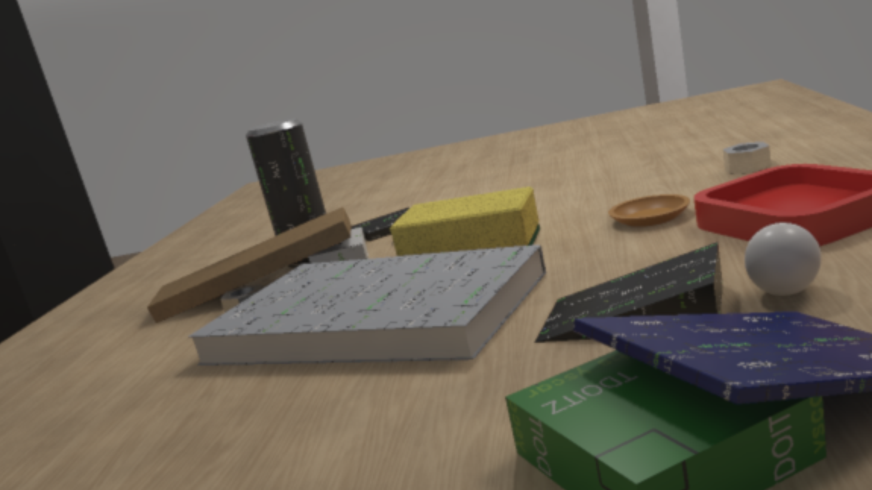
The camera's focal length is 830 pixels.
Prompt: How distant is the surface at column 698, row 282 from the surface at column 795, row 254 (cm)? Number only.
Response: 6

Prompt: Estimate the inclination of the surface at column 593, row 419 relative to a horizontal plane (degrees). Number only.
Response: 0

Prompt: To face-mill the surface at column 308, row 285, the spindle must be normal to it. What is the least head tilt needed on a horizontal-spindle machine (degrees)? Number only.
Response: 90

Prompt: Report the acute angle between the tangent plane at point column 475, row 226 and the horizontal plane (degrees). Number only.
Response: 90

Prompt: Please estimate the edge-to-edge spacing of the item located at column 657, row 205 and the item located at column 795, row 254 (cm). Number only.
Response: 16

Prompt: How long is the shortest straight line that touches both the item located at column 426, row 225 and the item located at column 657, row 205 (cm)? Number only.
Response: 6

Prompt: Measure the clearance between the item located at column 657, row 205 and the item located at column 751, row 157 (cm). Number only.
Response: 10

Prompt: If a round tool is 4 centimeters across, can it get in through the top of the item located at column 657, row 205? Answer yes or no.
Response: yes

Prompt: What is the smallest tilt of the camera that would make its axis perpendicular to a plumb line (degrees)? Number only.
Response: 15

